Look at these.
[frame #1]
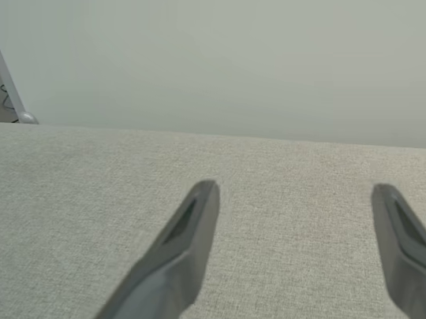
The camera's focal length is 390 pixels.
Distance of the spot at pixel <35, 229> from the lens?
360 millimeters.
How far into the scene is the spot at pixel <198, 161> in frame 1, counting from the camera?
432 millimeters.
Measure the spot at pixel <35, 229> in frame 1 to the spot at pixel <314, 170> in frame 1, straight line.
263 millimeters.
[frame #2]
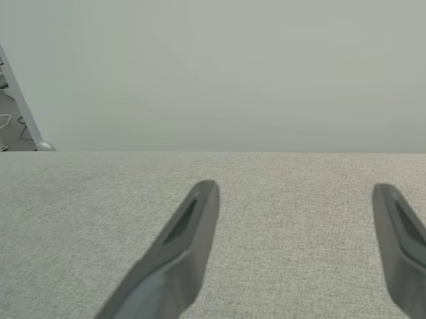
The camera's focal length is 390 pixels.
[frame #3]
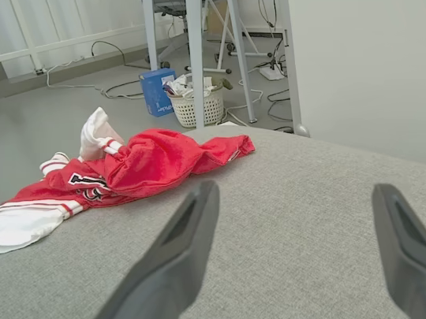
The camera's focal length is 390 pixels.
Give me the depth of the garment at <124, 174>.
400 millimeters.
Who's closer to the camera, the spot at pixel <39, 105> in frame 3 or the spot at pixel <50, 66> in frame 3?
The spot at pixel <39, 105> in frame 3.
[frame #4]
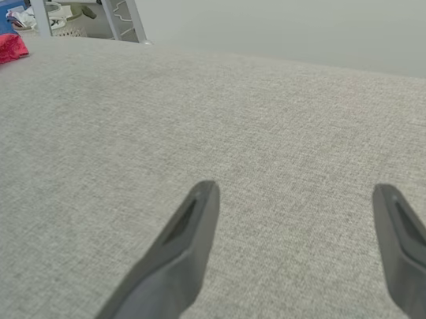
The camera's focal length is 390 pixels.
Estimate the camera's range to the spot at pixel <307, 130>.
218 millimeters.
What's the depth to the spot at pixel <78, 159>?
236 millimeters.
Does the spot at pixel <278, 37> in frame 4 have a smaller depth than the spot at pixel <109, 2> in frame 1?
Yes.
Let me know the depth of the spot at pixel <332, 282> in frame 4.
134 millimeters.
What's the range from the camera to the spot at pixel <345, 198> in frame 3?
355 millimeters.
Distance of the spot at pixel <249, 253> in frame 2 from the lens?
317 millimeters.
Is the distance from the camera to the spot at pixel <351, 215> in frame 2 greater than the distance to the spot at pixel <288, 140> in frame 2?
No.
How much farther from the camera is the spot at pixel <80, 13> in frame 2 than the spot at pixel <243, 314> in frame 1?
460 millimeters.
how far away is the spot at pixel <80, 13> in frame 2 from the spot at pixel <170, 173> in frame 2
415 millimeters.
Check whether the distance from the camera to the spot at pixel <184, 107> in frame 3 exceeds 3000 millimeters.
No.
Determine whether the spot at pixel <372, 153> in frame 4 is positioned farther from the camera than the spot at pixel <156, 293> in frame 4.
Yes.
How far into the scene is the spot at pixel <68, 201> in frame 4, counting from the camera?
205 millimeters.
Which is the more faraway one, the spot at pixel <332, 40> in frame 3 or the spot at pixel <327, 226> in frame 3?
The spot at pixel <332, 40> in frame 3.
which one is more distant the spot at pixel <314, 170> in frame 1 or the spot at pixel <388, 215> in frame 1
The spot at pixel <314, 170> in frame 1.
